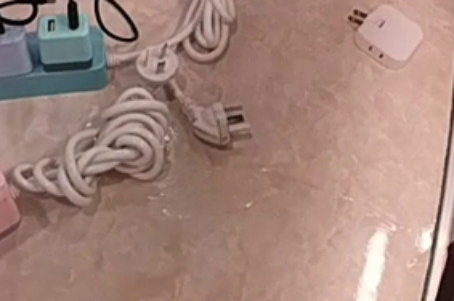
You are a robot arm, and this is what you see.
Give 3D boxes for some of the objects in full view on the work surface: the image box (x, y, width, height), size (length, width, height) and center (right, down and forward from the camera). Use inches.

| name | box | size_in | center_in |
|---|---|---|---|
| white plug | [167, 80, 85, 69] | [2.9, 1.5, 1.2] | [-0.7, -1.1, 18.3] |

